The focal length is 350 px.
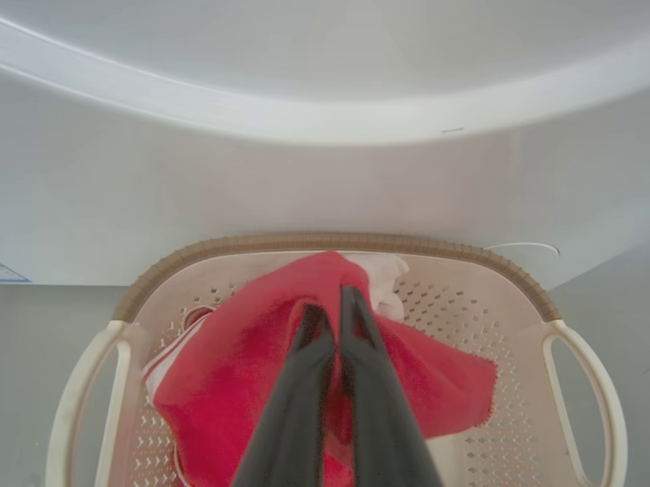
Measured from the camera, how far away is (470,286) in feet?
0.90

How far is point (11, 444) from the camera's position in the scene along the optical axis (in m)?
0.28

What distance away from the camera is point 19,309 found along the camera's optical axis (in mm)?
331

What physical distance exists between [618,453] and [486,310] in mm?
122

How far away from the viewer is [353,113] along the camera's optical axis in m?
0.18

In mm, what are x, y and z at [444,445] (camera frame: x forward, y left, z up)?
(292, -106, -179)

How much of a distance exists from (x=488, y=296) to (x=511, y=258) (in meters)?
0.04

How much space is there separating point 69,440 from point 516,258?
31.3 cm

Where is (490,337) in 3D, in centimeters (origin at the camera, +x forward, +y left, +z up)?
(27.4, -13.5, -7.7)

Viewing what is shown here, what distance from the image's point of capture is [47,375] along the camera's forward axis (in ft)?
1.02

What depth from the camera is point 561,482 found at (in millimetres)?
199

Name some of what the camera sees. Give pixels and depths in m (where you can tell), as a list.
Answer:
- red cloth (223, 375)
- basket (337, 240): 0.256 m

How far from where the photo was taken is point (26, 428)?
0.29 metres

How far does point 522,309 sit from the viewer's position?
251 millimetres
